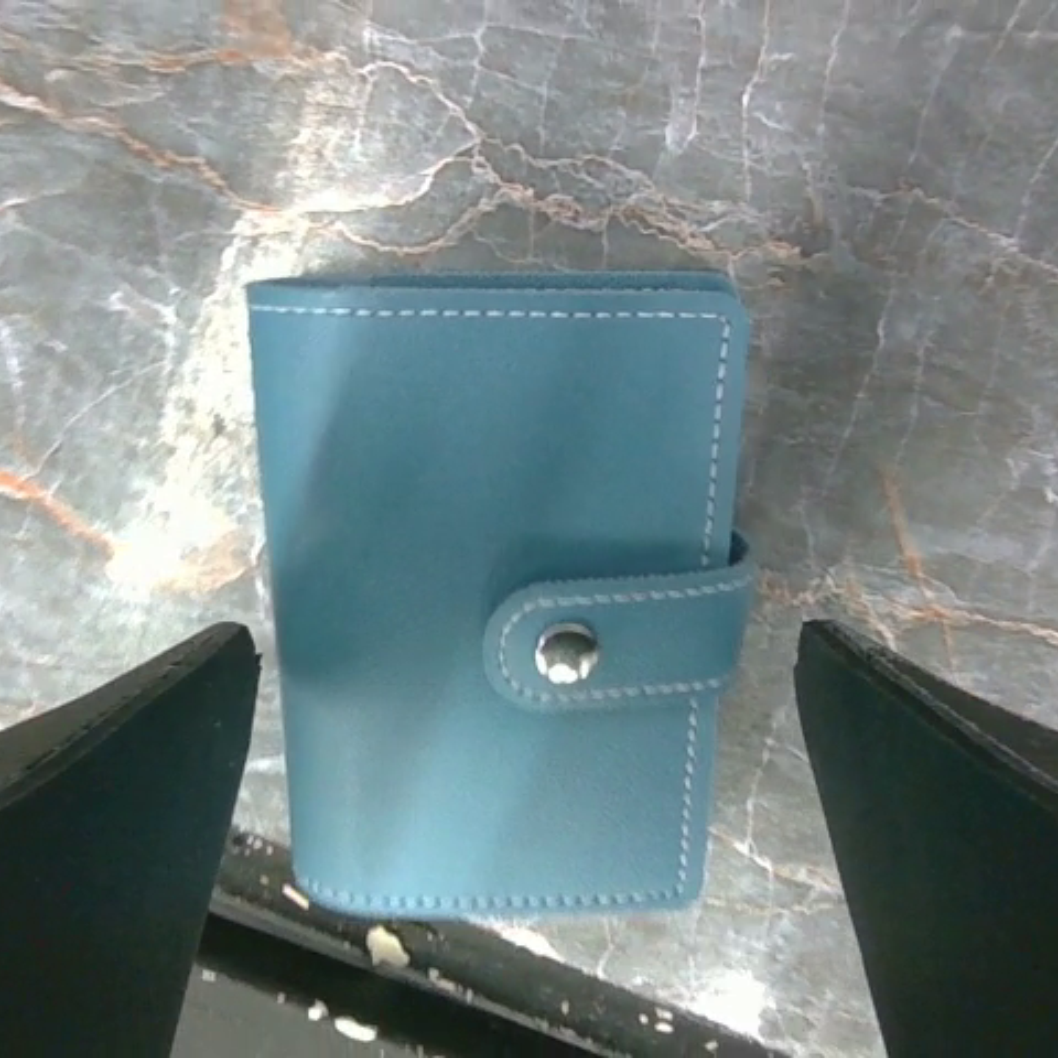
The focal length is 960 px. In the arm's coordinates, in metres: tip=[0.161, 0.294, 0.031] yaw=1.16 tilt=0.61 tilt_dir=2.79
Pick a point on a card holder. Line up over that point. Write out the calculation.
Card holder: at (508, 552)
Going straight down, the gripper lands at: (525, 641)
Gap right in the image ~ -0.002 m
Gap up in the image ~ 0.015 m
Image right, in the arm's axes = (cos(yaw), sin(yaw)) = (cos(1.16), sin(1.16)) = (0.399, 0.917)
Image up, in the arm's axes = (-sin(yaw), cos(yaw)) = (-0.917, 0.399)
Move = gap right * image right + gap up * image up = -0.002 * (0.399, 0.917) + 0.015 * (-0.917, 0.399) = (-0.015, 0.004) m
Target = tip + move = (0.161, 0.294) + (-0.015, 0.004) = (0.146, 0.298) m
Length of the move = sqrt((-0.015)**2 + 0.004**2) = 0.016 m
Lined up already (within 0.02 m)? 0.016 < 0.02, so yes
